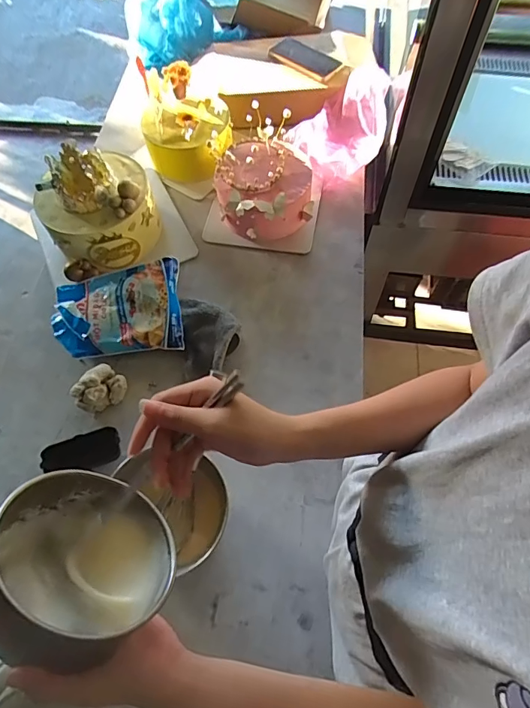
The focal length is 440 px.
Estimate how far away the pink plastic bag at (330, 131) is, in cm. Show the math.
Opposite edges: (307, 156), (390, 78)
Physical size ≈ 23.1 cm
Apparent size = √((390 - 307)² + (156 - 78)²) = 114 px
Distance = focal length × physical size / apparent size = 440 × 23.1 / 114 = 89.2 cm
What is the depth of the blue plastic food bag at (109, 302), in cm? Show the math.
Opposite edges: (50, 321), (182, 321)
Physical size ≈ 22.2 cm
Apparent size = 182 - 50 = 132 px
Distance = focal length × physical size / apparent size = 440 × 22.2 / 132 = 74.0 cm
